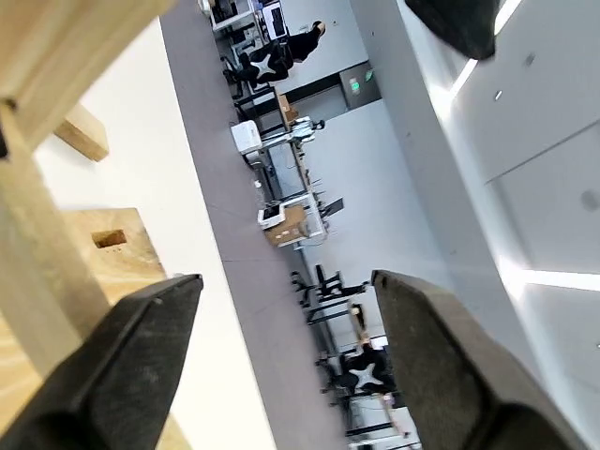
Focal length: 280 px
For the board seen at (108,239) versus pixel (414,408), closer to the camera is pixel (414,408).
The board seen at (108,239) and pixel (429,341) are 25.0 centimeters apart.
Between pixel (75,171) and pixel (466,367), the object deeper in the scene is pixel (75,171).
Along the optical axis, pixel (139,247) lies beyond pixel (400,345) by 17.7 centimeters.
